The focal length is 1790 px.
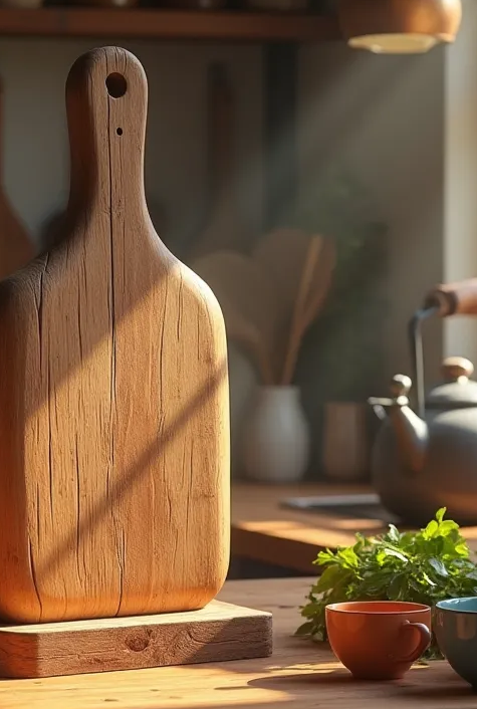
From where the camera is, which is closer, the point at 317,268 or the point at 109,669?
the point at 109,669

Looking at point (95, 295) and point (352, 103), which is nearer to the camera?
point (95, 295)

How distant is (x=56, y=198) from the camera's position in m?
4.03

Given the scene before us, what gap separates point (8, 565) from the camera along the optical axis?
57.6 inches

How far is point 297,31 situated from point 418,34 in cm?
94

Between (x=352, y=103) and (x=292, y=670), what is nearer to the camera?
(x=292, y=670)

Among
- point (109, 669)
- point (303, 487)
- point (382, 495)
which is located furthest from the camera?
point (303, 487)

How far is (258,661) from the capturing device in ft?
5.05

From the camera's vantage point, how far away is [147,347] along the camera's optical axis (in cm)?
155

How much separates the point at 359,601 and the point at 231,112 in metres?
2.69

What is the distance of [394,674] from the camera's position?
4.77 ft

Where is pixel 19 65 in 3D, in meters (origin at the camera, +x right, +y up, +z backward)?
(-0.49, 0.65, -4.02)

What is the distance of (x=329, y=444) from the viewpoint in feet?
12.4

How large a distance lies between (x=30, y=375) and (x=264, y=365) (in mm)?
2456

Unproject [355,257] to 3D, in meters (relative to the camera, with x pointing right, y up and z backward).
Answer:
(0.25, 0.20, -3.76)

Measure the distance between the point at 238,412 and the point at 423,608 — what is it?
266 cm

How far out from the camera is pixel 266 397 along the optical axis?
12.6ft

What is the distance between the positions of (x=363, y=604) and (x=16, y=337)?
14.3 inches

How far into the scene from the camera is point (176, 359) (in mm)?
1565

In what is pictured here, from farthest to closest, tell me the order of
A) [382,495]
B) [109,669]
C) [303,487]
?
1. [303,487]
2. [382,495]
3. [109,669]

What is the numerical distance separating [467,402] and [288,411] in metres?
1.00

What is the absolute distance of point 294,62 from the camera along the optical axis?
13.6ft

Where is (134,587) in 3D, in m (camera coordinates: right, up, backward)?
(-0.09, -0.20, -1.53)
